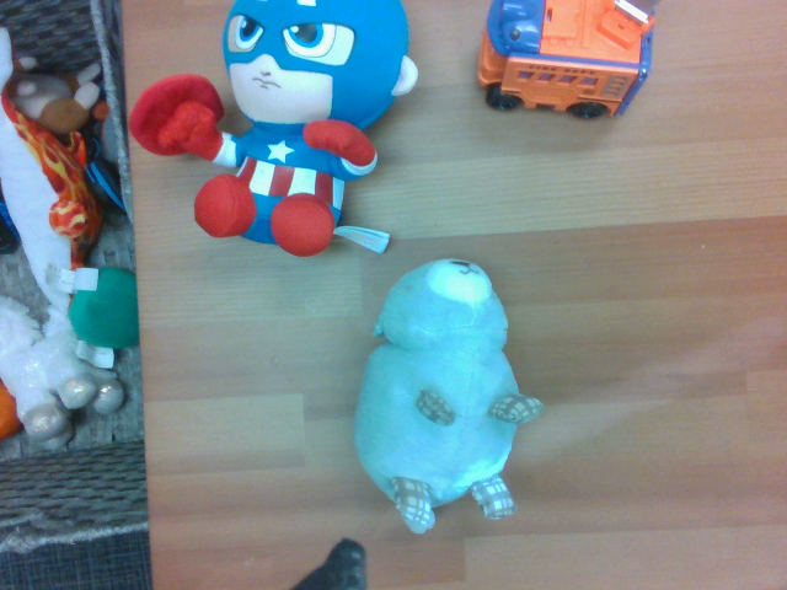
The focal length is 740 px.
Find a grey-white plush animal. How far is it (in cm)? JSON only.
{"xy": [438, 392], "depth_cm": 38.0}
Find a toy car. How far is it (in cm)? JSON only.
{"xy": [568, 55], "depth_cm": 38.8}
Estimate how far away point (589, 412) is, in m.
0.432
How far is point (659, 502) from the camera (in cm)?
42.6
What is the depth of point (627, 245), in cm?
43.8
